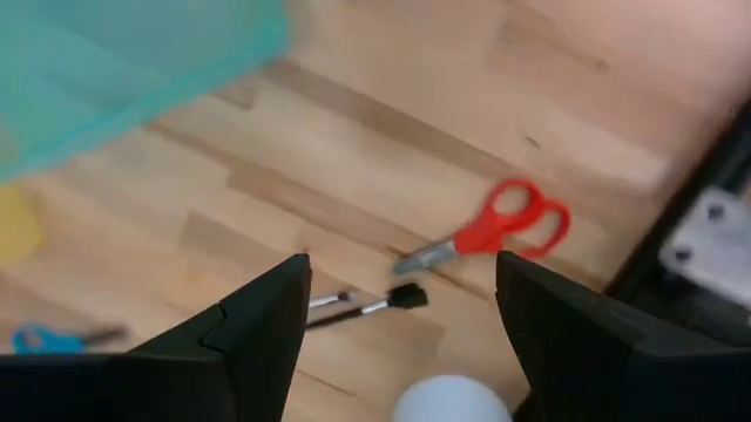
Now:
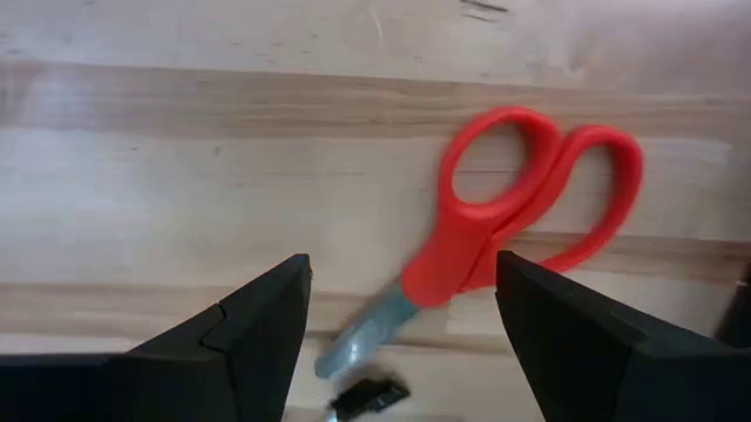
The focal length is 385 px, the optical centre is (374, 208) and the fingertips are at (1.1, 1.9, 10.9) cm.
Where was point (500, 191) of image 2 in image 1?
[513, 212]
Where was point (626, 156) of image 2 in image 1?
[567, 217]
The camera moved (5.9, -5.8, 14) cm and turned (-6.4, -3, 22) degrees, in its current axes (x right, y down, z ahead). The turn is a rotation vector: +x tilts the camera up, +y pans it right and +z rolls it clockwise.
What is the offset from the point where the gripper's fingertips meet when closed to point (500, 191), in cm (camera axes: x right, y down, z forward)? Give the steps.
Match in image 1: (513, 212)
Lens distortion: small
Corrected for the turn = (513, 212) rotated by (6.4, 3, -22) degrees = (520, 111)
Shift in y = 111 - 191 = -80 px
Pixels from centre = 111 - 208 = -97 px
Depth = (focal length · move down - pixels from centre · move ahead) / shift = (385 · (-5.8) - (-97) · 14) / (-80) = (-2233 - (-1358)) / (-80) = -875 / (-80) = 10.9 cm
Right of the camera = (x - centre x) · depth / focal length = (500 - 374) · 10.9 / 385 = 3.6 cm
Down from the camera = (y - centre y) · depth / focal length = (191 - 208) · 10.9 / 385 = -0.5 cm
Offset = (right, down, depth) - fingertips = (3.6, -0.5, 10.9) - (1.1, 1.9, 10.9) = (2.5, -2.4, 0.0) cm
If I closed now, would that point be between the fingertips? no
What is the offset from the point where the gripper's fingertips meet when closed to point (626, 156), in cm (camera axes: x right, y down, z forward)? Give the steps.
Match in image 1: (567, 217)
Lens distortion: small
Corrected for the turn = (567, 217) rotated by (6.4, 3, -22) degrees = (576, 94)
Shift in y = 94 - 156 = -62 px
Pixels from centre = 94 - 208 = -114 px
Depth = (focal length · move down - pixels from centre · move ahead) / shift = (385 · (-5.8) - (-114) · 14) / (-62) = (-2233 - (-1596)) / (-62) = -637 / (-62) = 10.3 cm
Right of the camera = (x - centre x) · depth / focal length = (626 - 374) · 10.3 / 385 = 6.7 cm
Down from the camera = (y - centre y) · depth / focal length = (156 - 208) · 10.3 / 385 = -1.4 cm
Offset = (right, down, depth) - fingertips = (6.7, -1.4, 10.3) - (1.1, 1.9, 10.9) = (5.6, -3.3, -0.6) cm
If I closed now, would that point be between the fingertips? no
